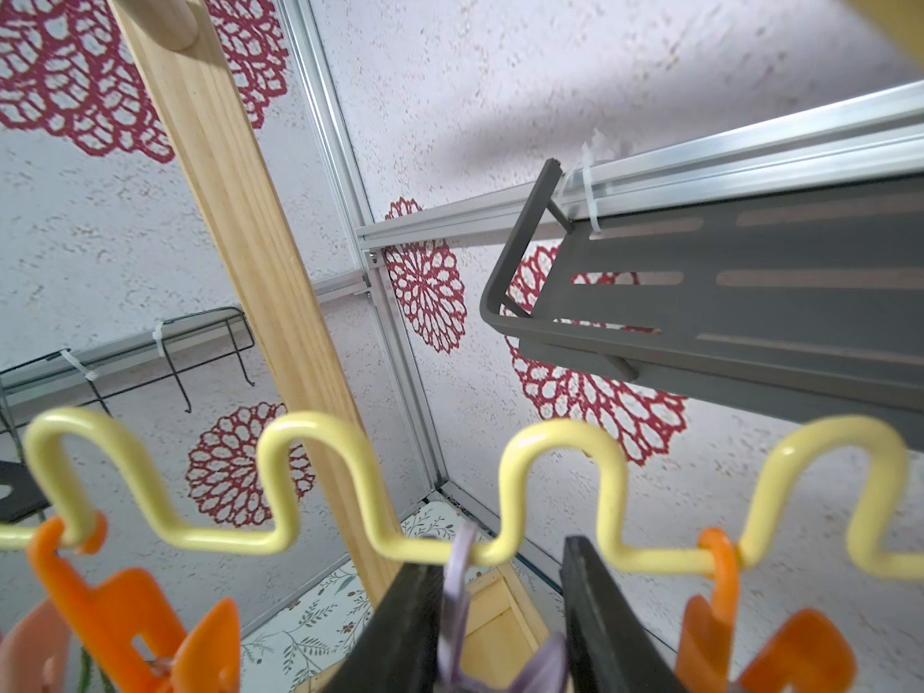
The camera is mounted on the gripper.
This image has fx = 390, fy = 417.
**Please report the distance between the fingertips and the orange plastic clothespin @ (708, 617).**
45 mm

